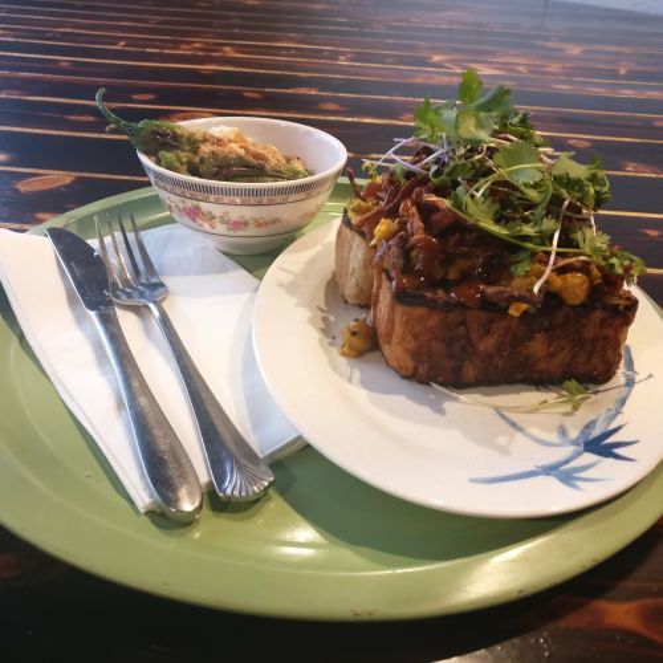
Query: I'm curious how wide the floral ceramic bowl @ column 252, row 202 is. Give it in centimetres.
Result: 10.7
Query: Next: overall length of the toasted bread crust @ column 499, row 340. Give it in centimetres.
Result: 12.4
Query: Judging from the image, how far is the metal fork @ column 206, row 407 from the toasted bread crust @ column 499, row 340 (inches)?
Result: 5.9
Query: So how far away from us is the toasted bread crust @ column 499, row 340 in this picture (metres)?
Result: 0.483
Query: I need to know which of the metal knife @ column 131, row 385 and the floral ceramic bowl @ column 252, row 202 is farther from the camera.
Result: floral ceramic bowl
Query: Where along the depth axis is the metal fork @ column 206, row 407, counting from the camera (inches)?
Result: 18.0
